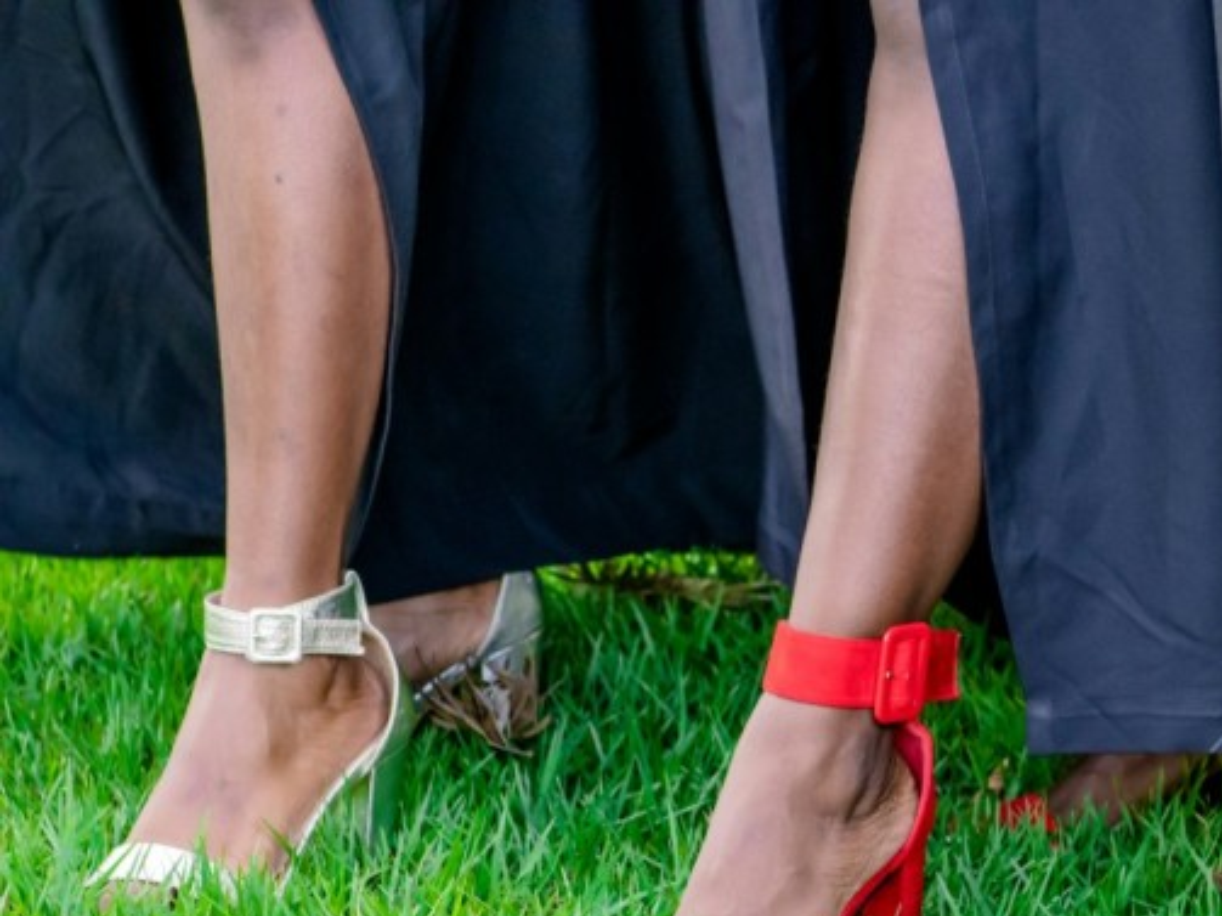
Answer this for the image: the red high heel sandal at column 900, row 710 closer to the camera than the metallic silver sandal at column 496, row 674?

yep

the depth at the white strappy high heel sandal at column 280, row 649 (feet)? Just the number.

5.7

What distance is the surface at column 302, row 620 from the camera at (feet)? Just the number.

5.7

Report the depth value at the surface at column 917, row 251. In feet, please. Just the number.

5.3

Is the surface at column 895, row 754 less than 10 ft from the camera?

yep

